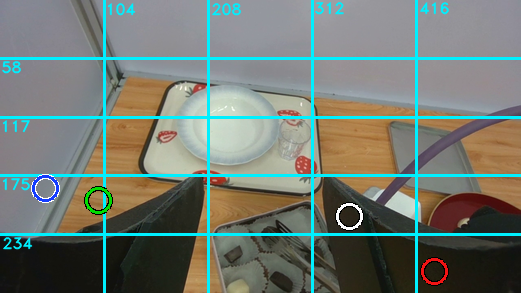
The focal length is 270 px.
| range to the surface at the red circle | 52 mm |
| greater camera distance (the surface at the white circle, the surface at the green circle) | the surface at the green circle |
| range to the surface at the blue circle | 466 mm |
